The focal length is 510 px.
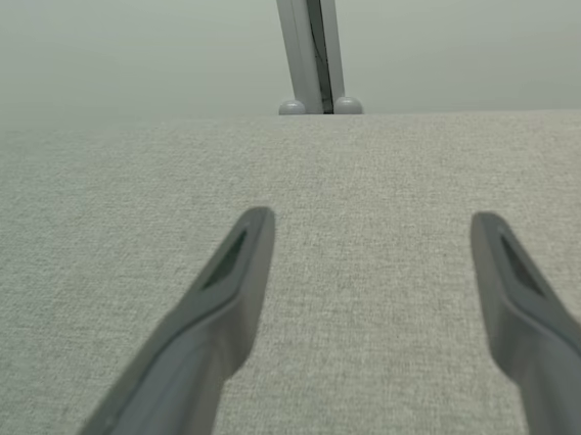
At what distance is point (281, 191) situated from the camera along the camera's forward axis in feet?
0.980

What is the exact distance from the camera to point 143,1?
664 millimetres

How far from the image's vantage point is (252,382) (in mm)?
196

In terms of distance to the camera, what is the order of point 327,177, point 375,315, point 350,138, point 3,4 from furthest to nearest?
point 3,4 > point 350,138 > point 327,177 > point 375,315

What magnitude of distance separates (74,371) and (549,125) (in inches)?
12.38

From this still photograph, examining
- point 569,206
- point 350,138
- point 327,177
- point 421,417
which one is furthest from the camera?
point 350,138

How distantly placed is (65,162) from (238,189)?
146 mm

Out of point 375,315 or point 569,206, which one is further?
point 569,206

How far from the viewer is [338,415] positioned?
0.177 metres

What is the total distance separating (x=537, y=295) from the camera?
77 millimetres

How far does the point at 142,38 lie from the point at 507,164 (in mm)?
558

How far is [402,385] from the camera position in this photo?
180 millimetres

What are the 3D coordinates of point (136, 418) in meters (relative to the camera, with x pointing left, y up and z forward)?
(0.019, -0.026, 0.069)

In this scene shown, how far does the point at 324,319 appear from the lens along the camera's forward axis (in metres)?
0.212

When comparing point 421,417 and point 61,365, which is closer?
point 421,417

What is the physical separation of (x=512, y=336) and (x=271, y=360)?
0.445 ft

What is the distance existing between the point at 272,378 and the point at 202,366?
0.407ft

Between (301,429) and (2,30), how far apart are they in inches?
29.18

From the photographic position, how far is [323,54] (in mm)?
681

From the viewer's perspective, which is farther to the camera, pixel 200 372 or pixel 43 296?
pixel 43 296

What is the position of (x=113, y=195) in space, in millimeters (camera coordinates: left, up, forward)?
(106, 14, 329)

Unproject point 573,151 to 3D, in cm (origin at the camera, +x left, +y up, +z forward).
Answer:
(-17.4, 4.1, 28.6)

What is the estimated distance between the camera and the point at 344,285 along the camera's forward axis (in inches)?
8.90
